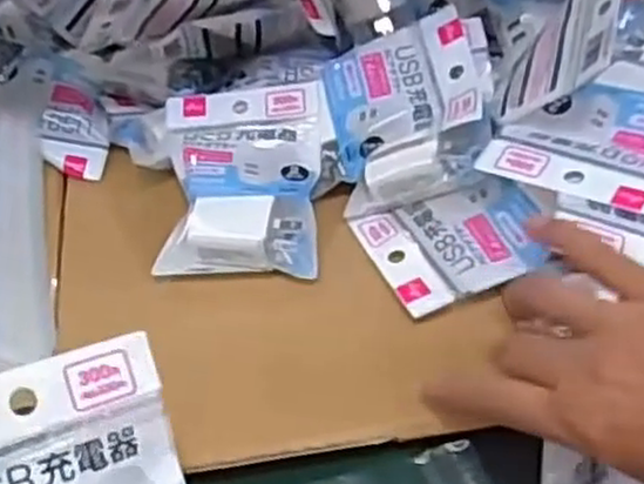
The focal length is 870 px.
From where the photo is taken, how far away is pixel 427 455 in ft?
1.385

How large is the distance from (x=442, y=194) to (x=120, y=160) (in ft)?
0.693

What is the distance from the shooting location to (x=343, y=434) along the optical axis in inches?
16.18

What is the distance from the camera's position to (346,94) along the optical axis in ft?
1.753

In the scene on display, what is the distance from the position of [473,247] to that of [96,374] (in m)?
0.235

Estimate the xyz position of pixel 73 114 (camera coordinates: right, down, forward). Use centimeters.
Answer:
(-16.7, -8.5, 57.0)

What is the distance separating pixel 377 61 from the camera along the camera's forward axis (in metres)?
0.540

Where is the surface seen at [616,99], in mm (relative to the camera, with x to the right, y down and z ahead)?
(160, -78, 491)

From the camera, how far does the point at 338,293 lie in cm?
47.3

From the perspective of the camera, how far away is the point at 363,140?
0.521m

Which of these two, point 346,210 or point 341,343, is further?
point 346,210

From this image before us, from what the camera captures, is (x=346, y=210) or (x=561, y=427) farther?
(x=346, y=210)

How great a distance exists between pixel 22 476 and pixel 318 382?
17.3 centimetres

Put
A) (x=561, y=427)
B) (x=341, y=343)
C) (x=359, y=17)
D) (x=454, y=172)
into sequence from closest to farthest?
(x=561, y=427) → (x=341, y=343) → (x=454, y=172) → (x=359, y=17)

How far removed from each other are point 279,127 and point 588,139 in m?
0.176

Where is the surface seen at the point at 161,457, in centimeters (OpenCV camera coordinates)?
(-6.1, 8.1, 32.0)

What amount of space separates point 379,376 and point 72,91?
29.9 cm

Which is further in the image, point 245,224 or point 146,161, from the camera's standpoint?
point 146,161

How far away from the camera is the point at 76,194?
0.551 metres

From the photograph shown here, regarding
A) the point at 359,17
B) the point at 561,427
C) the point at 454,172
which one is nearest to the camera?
the point at 561,427

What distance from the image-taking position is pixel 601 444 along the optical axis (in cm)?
33.0

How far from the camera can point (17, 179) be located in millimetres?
533

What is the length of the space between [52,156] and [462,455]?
324 millimetres
